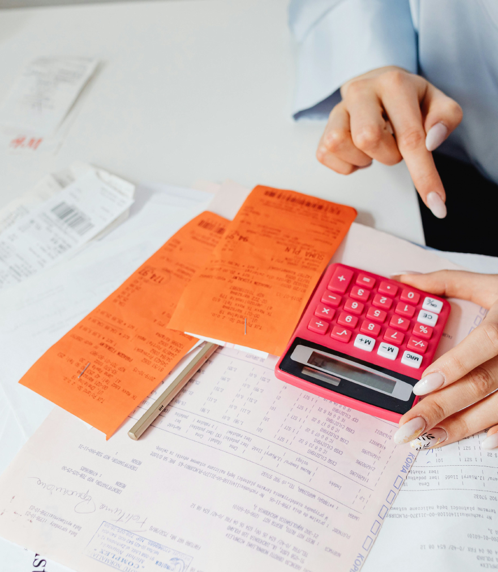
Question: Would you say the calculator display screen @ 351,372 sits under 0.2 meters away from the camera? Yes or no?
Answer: No

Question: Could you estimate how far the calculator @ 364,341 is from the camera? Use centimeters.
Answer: 33.8 centimeters

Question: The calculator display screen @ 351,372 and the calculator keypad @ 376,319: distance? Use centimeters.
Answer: 4.2 centimeters

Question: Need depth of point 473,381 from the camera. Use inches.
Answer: 12.4 inches

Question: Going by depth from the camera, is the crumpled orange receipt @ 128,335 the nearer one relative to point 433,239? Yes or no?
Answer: Yes

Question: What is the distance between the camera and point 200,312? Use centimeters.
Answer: 36.0 centimeters

